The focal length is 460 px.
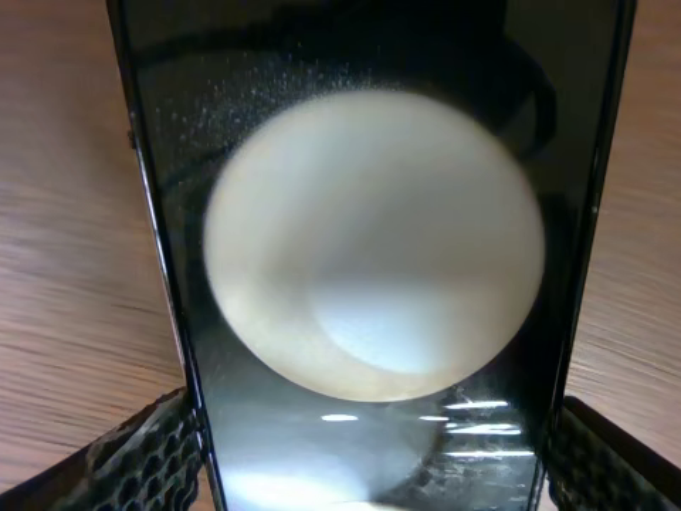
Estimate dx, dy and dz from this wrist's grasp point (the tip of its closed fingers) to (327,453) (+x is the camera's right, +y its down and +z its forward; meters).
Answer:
(-0.011, 0.006, -0.002)

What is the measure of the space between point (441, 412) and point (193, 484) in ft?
0.164

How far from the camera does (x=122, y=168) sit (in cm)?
9.2

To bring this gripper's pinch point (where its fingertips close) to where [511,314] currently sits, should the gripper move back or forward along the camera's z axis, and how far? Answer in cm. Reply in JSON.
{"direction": "back", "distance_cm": 1.8}

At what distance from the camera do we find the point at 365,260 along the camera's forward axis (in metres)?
0.074

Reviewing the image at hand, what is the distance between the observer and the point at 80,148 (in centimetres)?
9.1

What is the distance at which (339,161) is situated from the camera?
0.069m

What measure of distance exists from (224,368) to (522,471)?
6.4 cm

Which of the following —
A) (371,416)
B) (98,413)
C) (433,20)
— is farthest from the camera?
(98,413)

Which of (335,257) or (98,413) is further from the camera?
(98,413)

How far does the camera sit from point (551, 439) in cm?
9.0

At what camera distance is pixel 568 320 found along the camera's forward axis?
78mm

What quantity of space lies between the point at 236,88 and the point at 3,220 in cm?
6.2

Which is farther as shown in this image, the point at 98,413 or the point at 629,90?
the point at 98,413

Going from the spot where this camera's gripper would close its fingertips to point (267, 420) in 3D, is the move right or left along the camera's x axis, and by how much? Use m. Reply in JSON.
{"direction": "left", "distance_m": 0.022}

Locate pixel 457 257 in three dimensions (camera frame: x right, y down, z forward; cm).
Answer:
(1.9, 0.0, 7.3)

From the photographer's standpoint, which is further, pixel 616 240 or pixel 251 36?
pixel 616 240

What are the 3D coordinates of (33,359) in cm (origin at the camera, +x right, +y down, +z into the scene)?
(-6.9, 2.4, 11.0)

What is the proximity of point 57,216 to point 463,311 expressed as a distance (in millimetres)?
81

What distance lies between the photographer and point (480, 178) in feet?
0.225

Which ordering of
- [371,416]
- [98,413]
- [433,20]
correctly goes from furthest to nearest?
[98,413] → [371,416] → [433,20]

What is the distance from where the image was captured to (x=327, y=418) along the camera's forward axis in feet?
0.292

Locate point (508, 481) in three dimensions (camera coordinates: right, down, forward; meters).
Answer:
(0.035, 0.047, 0.093)

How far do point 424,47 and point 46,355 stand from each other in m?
0.104

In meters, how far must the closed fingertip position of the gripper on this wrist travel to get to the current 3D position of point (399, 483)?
0.014

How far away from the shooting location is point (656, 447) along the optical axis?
0.112 m
